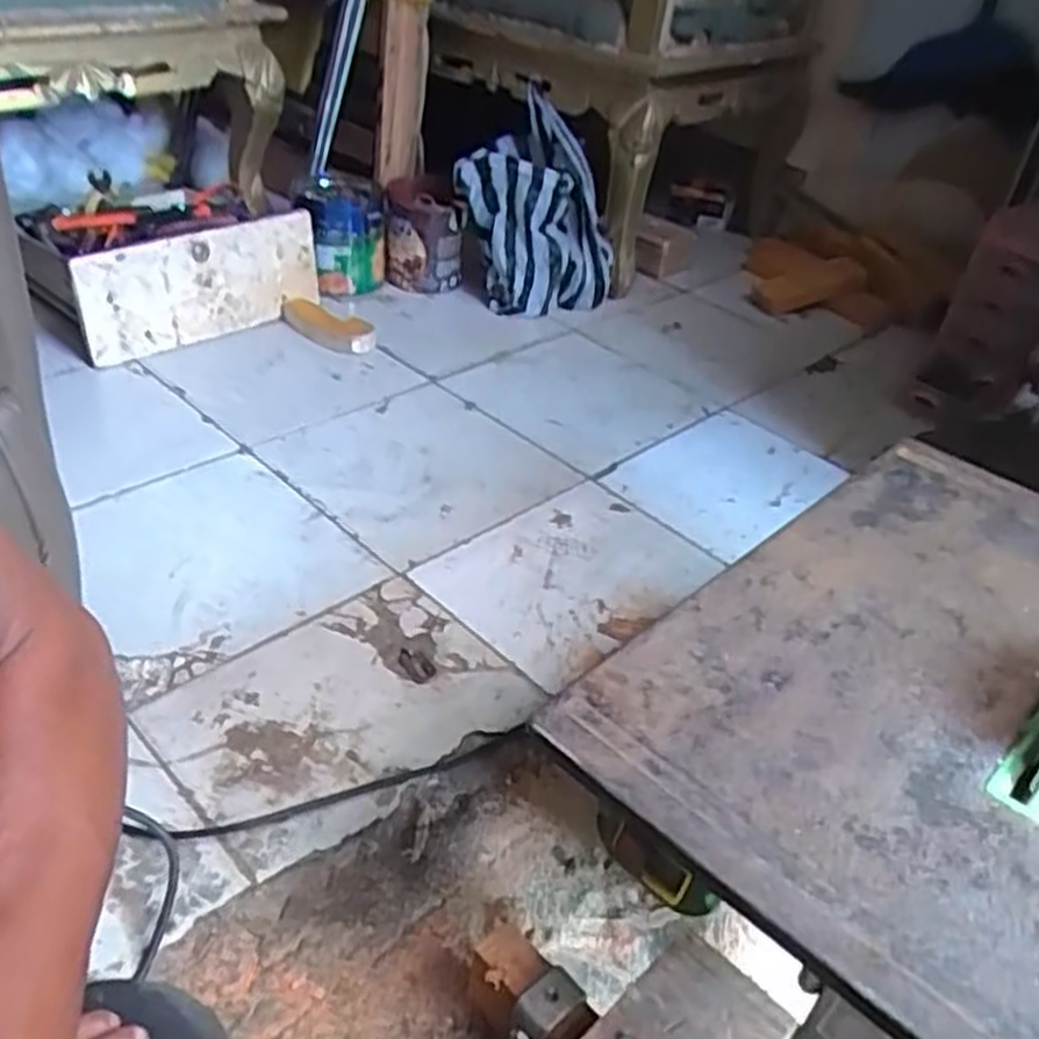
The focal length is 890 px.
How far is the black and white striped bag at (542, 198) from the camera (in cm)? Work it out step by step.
Endpoints: (529, 83), (595, 308)
True span ~ 36.8 cm
Apparent span = sqrt((595 - 529)**2 + (308 - 83)**2) = 234 px
Distance = focal length * true span / apparent span = 890 * 36.8 / 234 = 140.0 cm
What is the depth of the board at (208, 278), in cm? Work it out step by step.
Endpoints: (76, 313), (315, 262)
True span ~ 33.7 cm
Apparent span = sqrt((315 - 76)**2 + (313 - 262)**2) = 244 px
Distance = focal length * true span / apparent span = 890 * 33.7 / 244 = 122.9 cm
